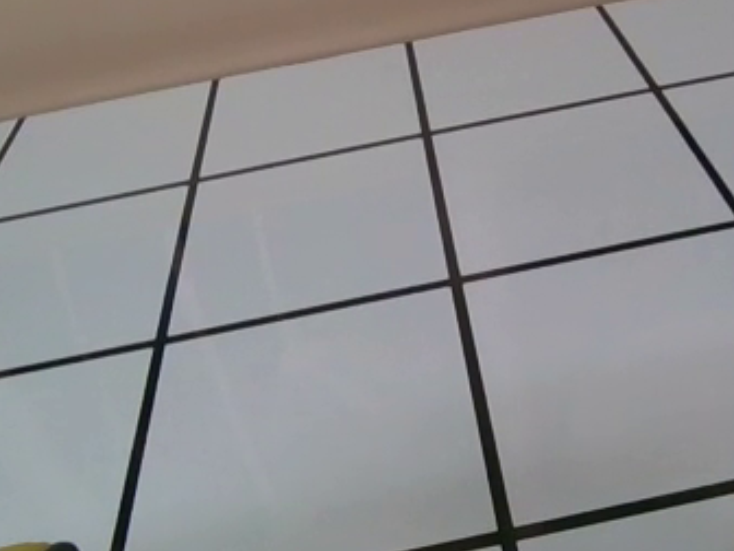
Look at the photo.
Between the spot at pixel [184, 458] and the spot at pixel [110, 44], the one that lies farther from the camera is the spot at pixel [110, 44].
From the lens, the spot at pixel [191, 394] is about 28 cm away.
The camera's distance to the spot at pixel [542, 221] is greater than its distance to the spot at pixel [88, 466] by 4 cm.
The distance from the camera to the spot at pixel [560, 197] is 31 cm.
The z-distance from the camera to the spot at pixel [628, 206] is 30 cm.
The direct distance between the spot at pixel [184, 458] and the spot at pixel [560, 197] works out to 16 cm.
